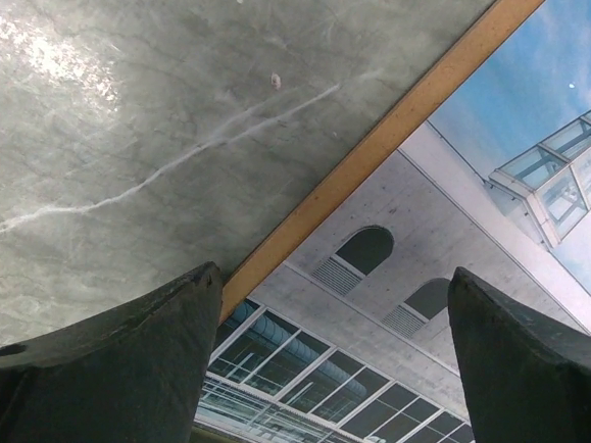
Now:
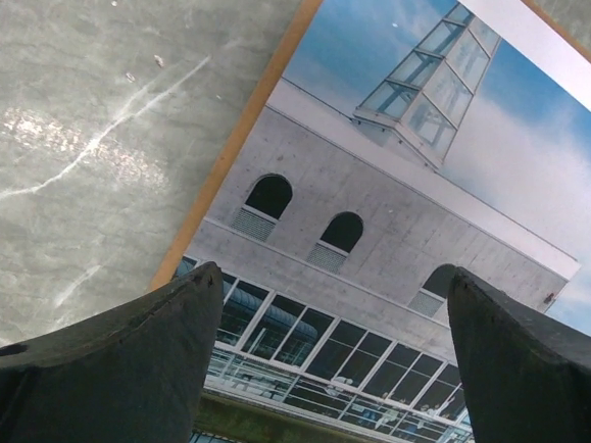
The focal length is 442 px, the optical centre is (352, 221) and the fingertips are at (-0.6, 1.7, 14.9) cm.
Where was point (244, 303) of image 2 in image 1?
[298, 355]
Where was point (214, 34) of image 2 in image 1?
[352, 59]
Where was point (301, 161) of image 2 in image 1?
[414, 218]
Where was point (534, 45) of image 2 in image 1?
out of view
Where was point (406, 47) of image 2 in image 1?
[573, 113]
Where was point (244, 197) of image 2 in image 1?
[337, 246]
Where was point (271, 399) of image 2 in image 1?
out of view
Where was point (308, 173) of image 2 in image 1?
[417, 231]
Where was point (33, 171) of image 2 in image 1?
[86, 189]
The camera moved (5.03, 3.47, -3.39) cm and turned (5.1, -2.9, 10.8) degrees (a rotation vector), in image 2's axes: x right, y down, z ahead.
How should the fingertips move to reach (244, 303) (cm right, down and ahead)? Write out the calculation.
In image 1: (298, 355)
Lens distortion: small
Corrected for the turn = (298, 355) rotated by (-5.1, 2.9, -10.8) degrees = (350, 404)
Disparity in x = 350 - 244 = 106 px
Pixels from centre = 350 - 352 = -2 px
Depth = (focal length * move right - pixels from centre * move ahead) / disparity = (442 * 5.03 - (-2) * (-3.39)) / 106 = (2223.26 - 6.78) / 106 = 2216.48 / 106 = 20.9 cm
Right of the camera = (x - centre x) * depth / focal length = (244 - 352) * 20.9 / 442 = -5.1 cm
Down from the camera = (y - centre y) * depth / focal length = (303 - 221) * 20.9 / 442 = 3.9 cm
Offset = (right, down, depth) - fingertips = (-5.1, 3.9, 20.9) - (-0.6, 1.7, 14.9) = (-4.5, 2.2, 6.0) cm
Between the fingers? no
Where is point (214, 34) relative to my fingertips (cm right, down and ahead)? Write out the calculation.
In image 1: (352, 59)
Lens distortion: small
Corrected for the turn = (352, 59) rotated by (-5.1, 2.9, -10.8) degrees = (348, 103)
Disparity in x = 348 - 214 = 134 px
Pixels from centre = 348 - 352 = -4 px
Depth = (focal length * move right - pixels from centre * move ahead) / disparity = (442 * 5.03 - (-4) * (-3.39)) / 134 = (2223.26 - 13.56) / 134 = 2209.7 / 134 = 16.5 cm
Right of the camera = (x - centre x) * depth / focal length = (214 - 352) * 16.5 / 442 = -5.2 cm
Down from the camera = (y - centre y) * depth / focal length = (34 - 221) * 16.5 / 442 = -7.0 cm
Offset = (right, down, depth) - fingertips = (-5.2, -7.0, 16.5) - (-0.6, 1.7, 14.9) = (-4.6, -8.7, 1.6) cm
Between the fingers? no
